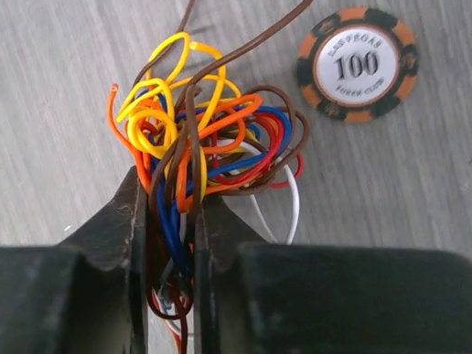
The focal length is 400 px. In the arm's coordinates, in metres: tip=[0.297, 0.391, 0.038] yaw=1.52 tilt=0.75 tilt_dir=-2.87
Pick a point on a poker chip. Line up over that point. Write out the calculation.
Poker chip: pixel (358, 61)
Going straight down, the gripper lands at: (188, 167)
Error right in the image ≈ 0.064 m
Error up in the image ≈ 0.044 m
Image right, in the arm's axes = (cos(yaw), sin(yaw)) = (cos(1.52), sin(1.52)) = (0.051, 0.999)
Image up, in the arm's axes = (-sin(yaw), cos(yaw)) = (-0.999, 0.051)
Move = error right × image right + error up × image up = 0.064 × (0.051, 0.999) + 0.044 × (-0.999, 0.051) = (-0.041, 0.066) m
Target = tip + move = (0.297, 0.391) + (-0.041, 0.066) = (0.256, 0.457) m
Distance to move = √((-0.041)² + 0.066²) = 0.078 m
Lined up before the move (within 0.02 m)? 0.078 ≥ 0.02, so no
